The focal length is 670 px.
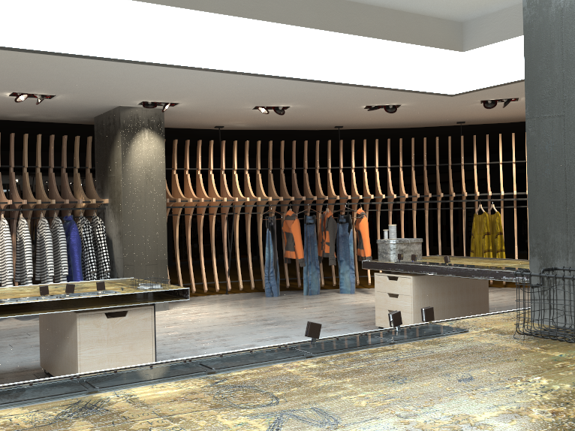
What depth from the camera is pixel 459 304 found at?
23.2 ft

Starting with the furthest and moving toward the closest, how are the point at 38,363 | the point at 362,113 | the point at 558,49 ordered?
the point at 362,113
the point at 38,363
the point at 558,49

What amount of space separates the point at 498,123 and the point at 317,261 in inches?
188

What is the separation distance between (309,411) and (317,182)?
946 cm

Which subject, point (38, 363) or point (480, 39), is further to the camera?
point (38, 363)

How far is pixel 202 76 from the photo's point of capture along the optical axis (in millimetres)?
7069

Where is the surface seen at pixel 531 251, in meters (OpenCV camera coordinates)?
(1.15, 0.17, 3.19)

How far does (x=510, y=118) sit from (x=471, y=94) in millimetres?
2672

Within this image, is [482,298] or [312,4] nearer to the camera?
[312,4]

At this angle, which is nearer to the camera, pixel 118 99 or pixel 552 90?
pixel 552 90

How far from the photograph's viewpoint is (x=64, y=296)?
14.9 feet

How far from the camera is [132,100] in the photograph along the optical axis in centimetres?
839

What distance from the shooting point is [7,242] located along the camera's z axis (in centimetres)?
826

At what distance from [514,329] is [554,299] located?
9.9 inches

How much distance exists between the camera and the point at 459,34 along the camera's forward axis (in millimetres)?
5285

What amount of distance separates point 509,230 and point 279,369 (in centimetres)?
1829

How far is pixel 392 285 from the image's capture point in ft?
22.8

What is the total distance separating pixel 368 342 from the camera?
272 cm

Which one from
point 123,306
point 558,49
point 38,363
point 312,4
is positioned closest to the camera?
point 558,49

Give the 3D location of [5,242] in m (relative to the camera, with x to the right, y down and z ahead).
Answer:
(-3.54, 0.34, 8.26)

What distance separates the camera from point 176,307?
9.40 m

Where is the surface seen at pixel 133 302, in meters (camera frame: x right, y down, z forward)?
(-1.12, 0.63, 4.80)

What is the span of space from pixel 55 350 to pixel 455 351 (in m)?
3.56
